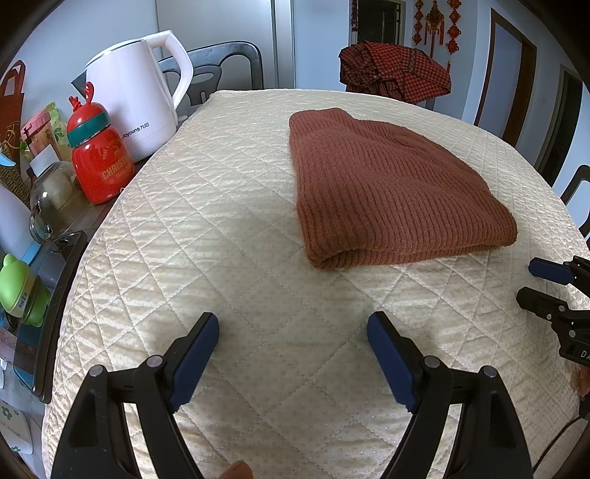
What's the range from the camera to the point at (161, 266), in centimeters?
14.0 centimeters or so.
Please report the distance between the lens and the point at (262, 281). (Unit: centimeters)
I'd estimate 13.2 centimeters.
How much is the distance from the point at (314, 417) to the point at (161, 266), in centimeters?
Looks like 13.4 centimeters.
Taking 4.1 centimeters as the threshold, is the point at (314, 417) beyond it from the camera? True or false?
True
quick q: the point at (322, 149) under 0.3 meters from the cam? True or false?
True
